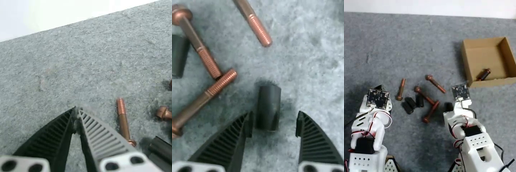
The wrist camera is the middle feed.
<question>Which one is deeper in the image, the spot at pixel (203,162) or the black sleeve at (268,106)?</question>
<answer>the black sleeve at (268,106)</answer>
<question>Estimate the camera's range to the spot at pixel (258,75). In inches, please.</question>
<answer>5.5 in</answer>
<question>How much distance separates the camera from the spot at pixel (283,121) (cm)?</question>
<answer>13.0 cm</answer>
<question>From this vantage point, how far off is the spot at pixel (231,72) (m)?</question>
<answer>0.136 m</answer>
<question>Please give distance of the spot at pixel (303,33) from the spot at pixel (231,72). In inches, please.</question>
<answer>2.8 in</answer>
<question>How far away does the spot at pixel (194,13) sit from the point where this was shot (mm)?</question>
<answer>155 mm</answer>
